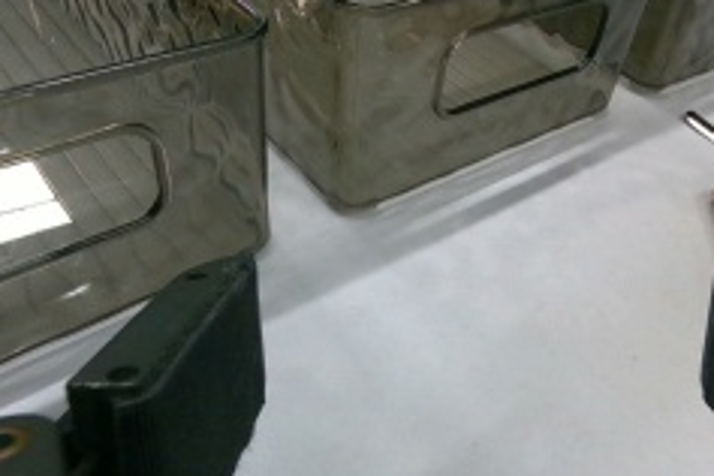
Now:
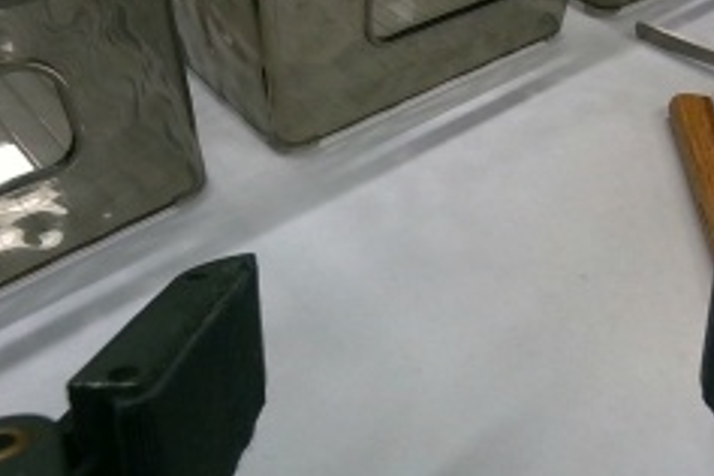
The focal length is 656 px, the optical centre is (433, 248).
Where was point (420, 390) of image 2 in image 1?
[477, 465]
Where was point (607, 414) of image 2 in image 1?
out of view
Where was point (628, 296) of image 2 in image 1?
[677, 381]
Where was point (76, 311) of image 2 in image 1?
hidden
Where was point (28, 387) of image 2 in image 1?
hidden
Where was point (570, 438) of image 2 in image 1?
out of view
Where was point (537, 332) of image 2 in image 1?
[590, 413]
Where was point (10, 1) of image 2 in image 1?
[126, 72]
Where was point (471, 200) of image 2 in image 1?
[524, 272]
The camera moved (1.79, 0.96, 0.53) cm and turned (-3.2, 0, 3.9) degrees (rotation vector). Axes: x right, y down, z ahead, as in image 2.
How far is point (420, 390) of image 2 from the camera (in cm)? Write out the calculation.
Same point in image 1: (477, 465)
Lens distortion: small
With the camera's turn undone = (477, 465) rotated by (3.2, 0, -3.9) degrees = (489, 422)
Parallax in x = 489 − 420 = 69 px
Pixels from centre = 489 − 433 = 56 px
Depth = (focal length × move right − pixels from centre × move ahead) / parallax = (656 × 1.79 − 56 × 0.53) / 69 = (1174.24 − 29.68) / 69 = 1144.56 / 69 = 16.6 cm
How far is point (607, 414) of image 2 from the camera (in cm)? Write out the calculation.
Same point in image 1: out of view, so can't triangulate
Estimated depth ≈ 16.5 cm
